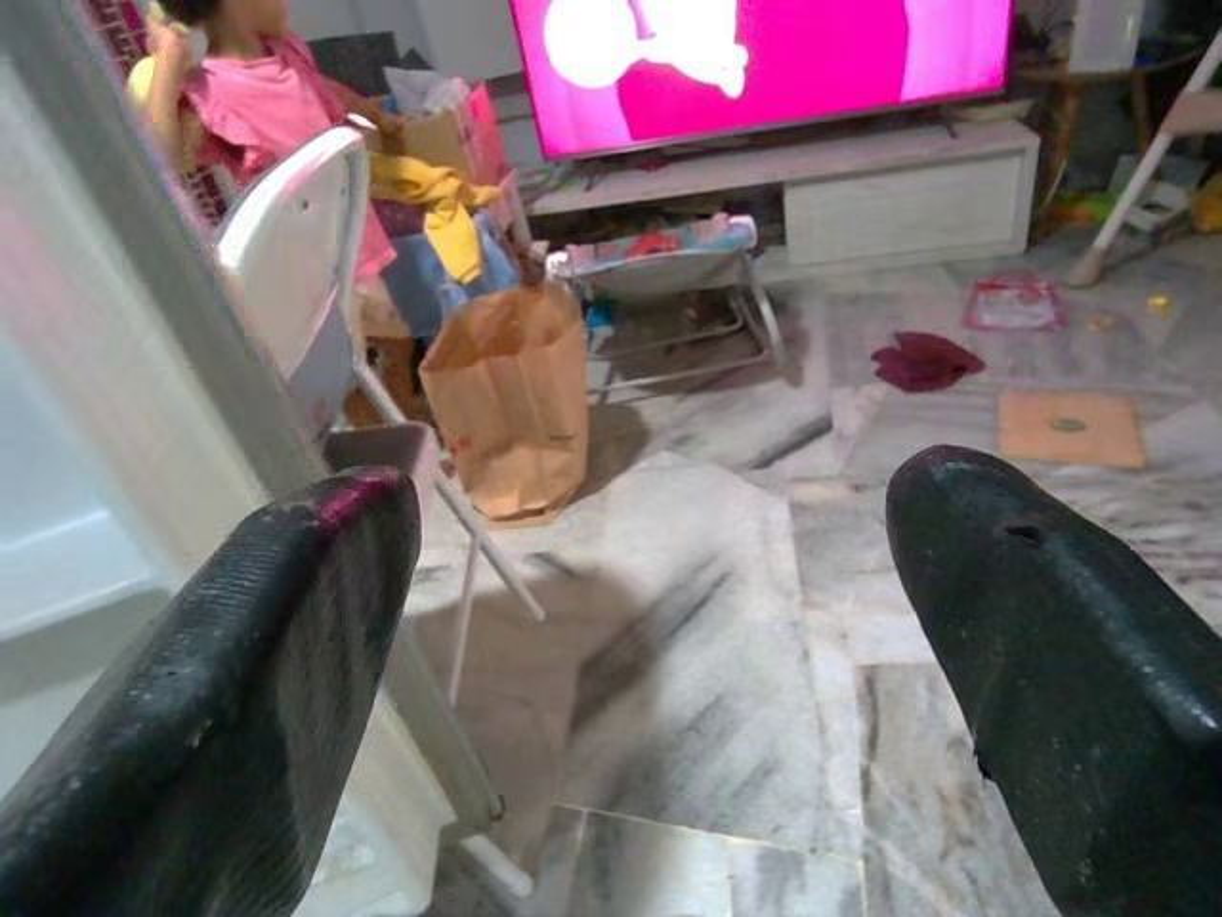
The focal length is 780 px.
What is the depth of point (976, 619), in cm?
8.2
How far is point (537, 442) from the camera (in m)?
1.357
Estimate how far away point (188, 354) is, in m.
0.374
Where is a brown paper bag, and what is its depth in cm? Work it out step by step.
Location: (510, 400)
Endpoints: (484, 296), (555, 510)
Size in the image = √((555 - 484)² + (510 - 296)²) = 225 px
Physical size ≈ 40.5 cm
Depth = focal length · physical size / size in the image = 780 · 40.5 / 225 = 140.4 cm
